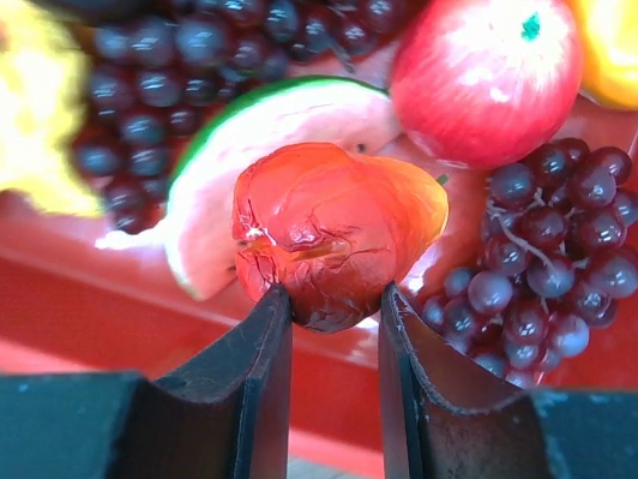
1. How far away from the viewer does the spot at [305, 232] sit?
The camera is 12.5 cm from the spot at [305, 232].
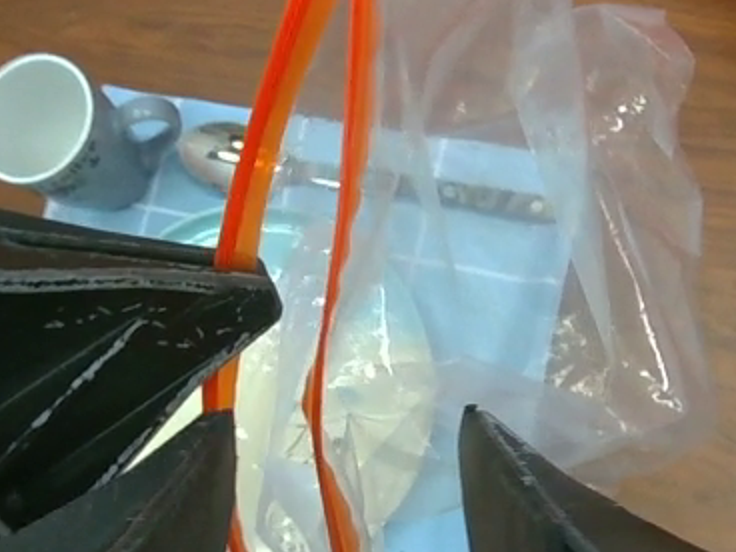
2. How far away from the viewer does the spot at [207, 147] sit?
The camera is 44.2 cm from the spot at [207, 147].
